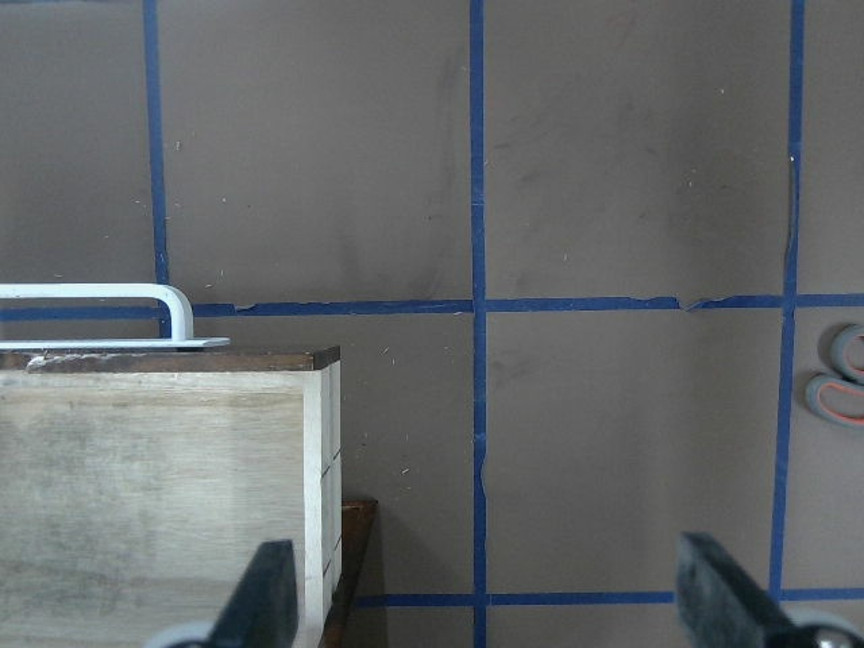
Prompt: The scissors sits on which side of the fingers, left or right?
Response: right

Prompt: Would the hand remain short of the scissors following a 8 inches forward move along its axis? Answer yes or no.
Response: yes

